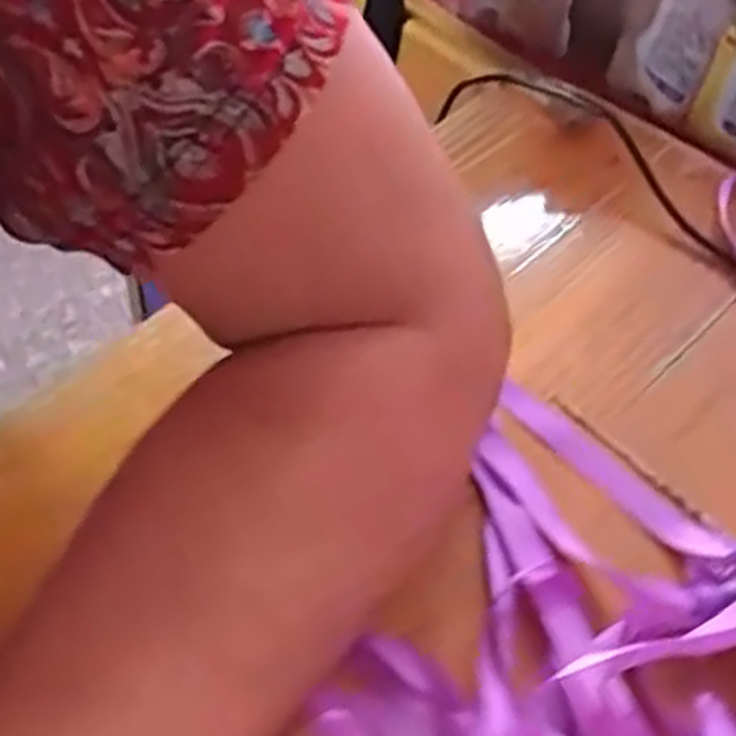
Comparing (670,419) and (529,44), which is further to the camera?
(529,44)

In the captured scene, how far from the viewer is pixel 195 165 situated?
0.740 feet

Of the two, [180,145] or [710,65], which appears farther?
[710,65]

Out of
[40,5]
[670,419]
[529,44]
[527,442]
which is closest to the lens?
[40,5]

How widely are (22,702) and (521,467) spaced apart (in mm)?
155

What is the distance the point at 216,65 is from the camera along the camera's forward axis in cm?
21.6

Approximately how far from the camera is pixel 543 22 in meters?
0.512

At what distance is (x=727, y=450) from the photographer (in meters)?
0.383

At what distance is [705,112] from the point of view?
475mm

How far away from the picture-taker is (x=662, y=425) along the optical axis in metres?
0.399

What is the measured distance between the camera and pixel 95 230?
241mm

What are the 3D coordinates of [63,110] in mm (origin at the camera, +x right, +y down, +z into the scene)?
(-66, -56, 219)

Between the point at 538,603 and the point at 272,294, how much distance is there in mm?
114

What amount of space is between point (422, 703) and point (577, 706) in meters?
0.040

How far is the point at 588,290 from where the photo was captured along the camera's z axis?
41.6 centimetres

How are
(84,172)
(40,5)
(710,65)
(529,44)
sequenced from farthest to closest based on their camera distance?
1. (529,44)
2. (710,65)
3. (84,172)
4. (40,5)

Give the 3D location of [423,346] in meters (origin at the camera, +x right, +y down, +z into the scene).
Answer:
(0.014, -0.006, 0.258)

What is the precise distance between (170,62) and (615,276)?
0.243 meters

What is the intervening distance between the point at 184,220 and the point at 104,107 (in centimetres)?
3.1

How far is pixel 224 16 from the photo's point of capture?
214 millimetres

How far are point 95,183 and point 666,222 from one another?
24.3 centimetres

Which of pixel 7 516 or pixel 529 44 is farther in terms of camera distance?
pixel 529 44

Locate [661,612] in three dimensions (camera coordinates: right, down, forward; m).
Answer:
(0.081, 0.067, 0.277)
